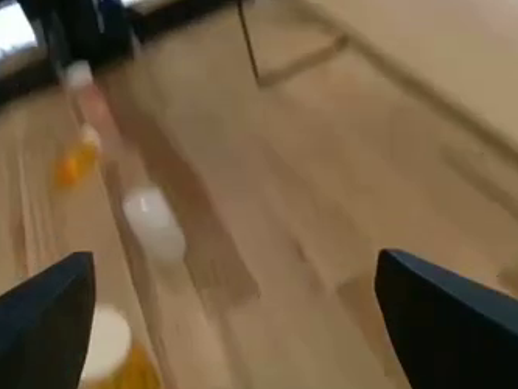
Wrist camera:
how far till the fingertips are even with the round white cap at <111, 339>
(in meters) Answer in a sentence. The forward distance from the fingertips along the gripper's pointing direction to the round white cap at <111, 339> is 0.146m.
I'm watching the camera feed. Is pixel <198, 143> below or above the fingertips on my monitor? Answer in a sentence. In the frame, pixel <198, 143> is above the fingertips.
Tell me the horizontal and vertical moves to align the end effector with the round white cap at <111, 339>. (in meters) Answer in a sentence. To face the round white cap at <111, 339> head-on, the hand should translate 0.059m left and 0.132m down.
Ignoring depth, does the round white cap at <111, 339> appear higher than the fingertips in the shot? No.
